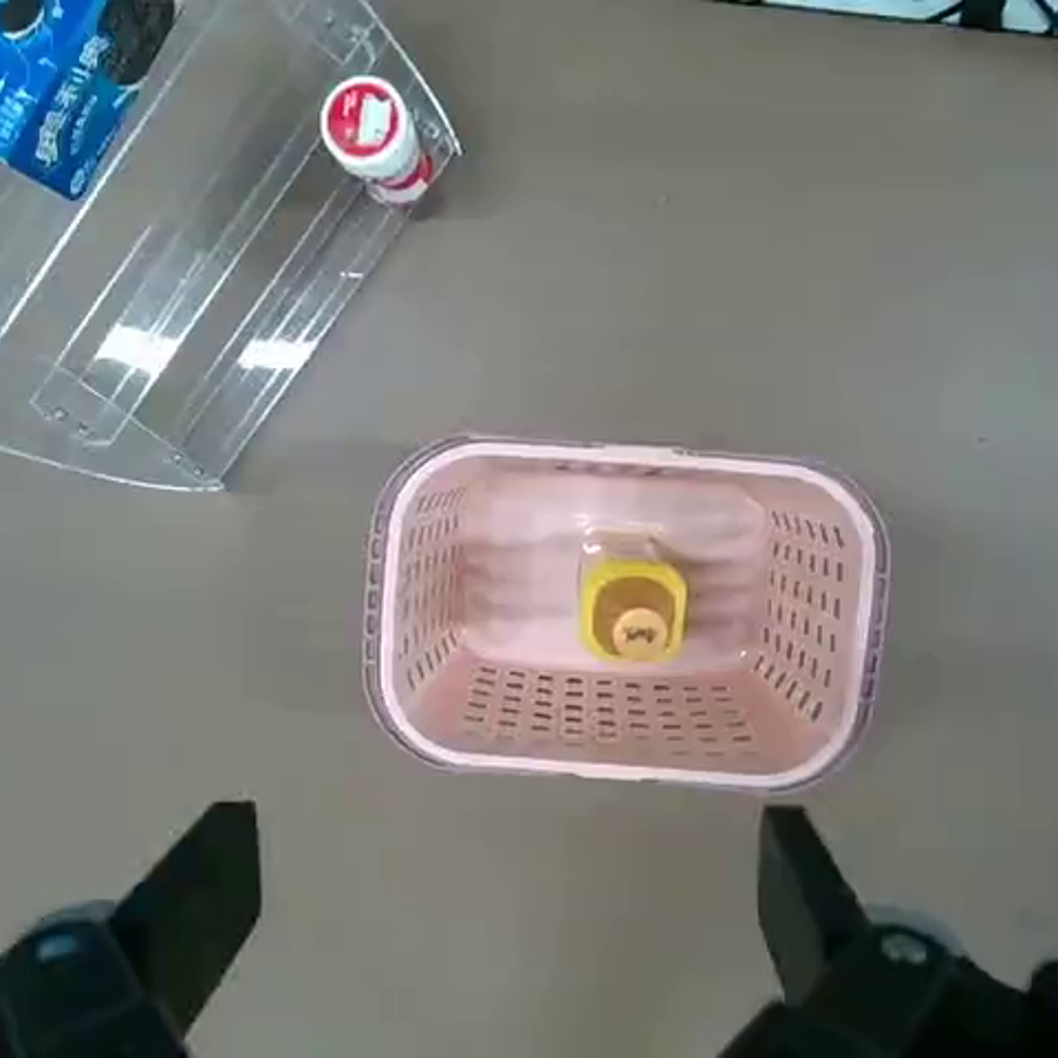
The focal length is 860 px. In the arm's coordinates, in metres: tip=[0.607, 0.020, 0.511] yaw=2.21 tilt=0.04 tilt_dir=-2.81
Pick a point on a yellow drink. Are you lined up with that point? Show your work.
Yellow drink: at (633, 607)
Going straight down, the gripper lands at: (551, 549)
Offset right in the image ≈ 0.048 m
Offset up in the image ≈ -0.014 m
Image right, in the arm's axes = (cos(yaw), sin(yaw)) = (cos(2.21), sin(2.21)) = (-0.597, 0.803)
Image up, in the arm's axes = (-sin(yaw), cos(yaw)) = (-0.803, -0.597)
Move = offset right · image right + offset up · image up = 0.048 · (-0.597, 0.803) + (-0.014) · (-0.803, -0.597) = (-0.017, 0.047) m
New position = tip + move = (0.607, 0.020) + (-0.017, 0.047) = (0.590, 0.067) m
Distance to move = √((-0.017)² + 0.047²) = 0.050 m
Lined up (within 0.02 m)? 0.050 ≥ 0.02, so no
